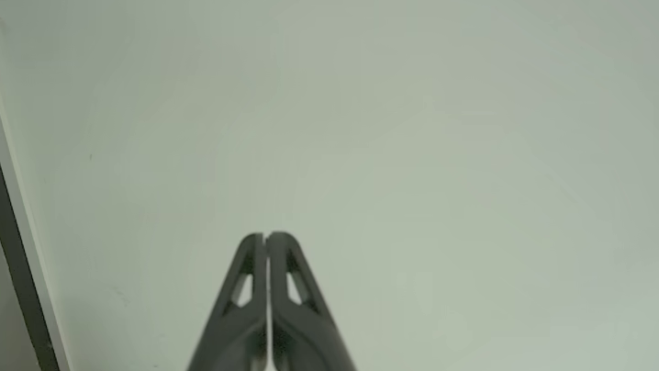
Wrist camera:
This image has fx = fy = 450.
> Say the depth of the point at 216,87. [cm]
66.9
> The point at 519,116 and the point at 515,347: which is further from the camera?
point at 515,347
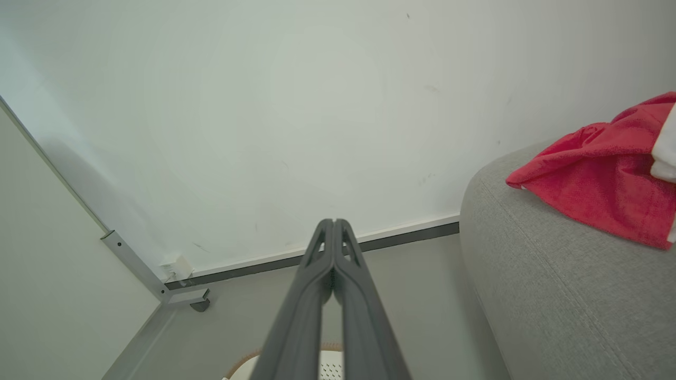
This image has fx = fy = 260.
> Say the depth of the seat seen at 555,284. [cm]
24.0
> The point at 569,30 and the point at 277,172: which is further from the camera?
point at 277,172
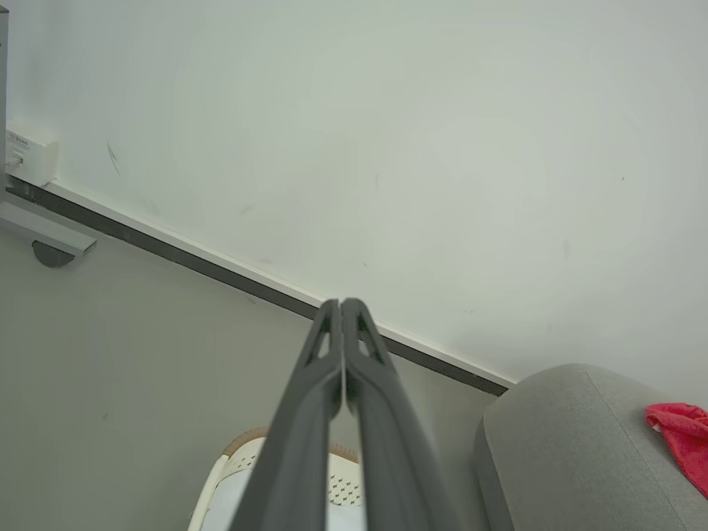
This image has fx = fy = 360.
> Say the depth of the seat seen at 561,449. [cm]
55.1
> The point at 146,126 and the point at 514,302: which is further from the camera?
point at 514,302
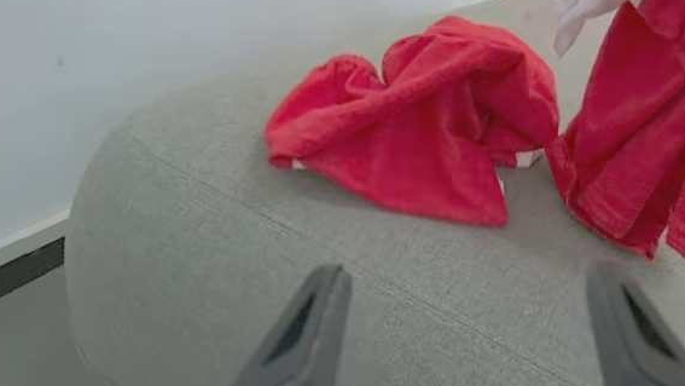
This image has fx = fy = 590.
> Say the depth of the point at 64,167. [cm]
73.2
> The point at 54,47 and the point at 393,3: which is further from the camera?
point at 393,3
